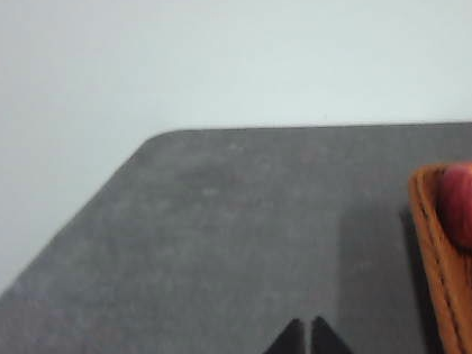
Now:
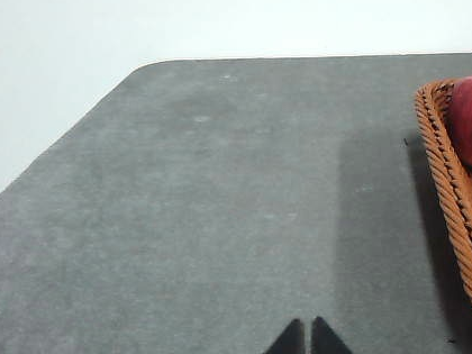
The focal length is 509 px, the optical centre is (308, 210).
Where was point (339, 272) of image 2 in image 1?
hidden
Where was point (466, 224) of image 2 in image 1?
[453, 319]
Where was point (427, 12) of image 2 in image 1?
[420, 86]
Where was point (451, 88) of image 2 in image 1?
[441, 174]
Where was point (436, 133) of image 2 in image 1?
[427, 220]
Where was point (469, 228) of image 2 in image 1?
[455, 324]
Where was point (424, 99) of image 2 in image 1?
[416, 185]
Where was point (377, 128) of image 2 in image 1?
[374, 202]
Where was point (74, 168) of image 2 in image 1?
[92, 244]
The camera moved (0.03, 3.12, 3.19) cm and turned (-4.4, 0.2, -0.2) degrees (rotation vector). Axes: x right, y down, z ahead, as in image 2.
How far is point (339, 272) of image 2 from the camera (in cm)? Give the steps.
Match in image 1: hidden, so can't triangulate
Depth by eye ~ 31.9 cm
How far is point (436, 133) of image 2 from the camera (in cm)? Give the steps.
Match in image 1: (427, 220)
Lens distortion: small
Without the rotation = (427, 220) rotated by (4.4, -0.2, 0.2) degrees = (425, 181)
Disparity in y = 181 - 133 = 48 px
Pixels from centre = 181 - 210 = -29 px
Depth = (focal length * move down - pixels from centre * move ahead) / disparity = (509 * 3.12 - (-29) * 3.19) / 48 = (1588.08 - (-92.51)) / 48 = 1680.59 / 48 = 35.0 cm
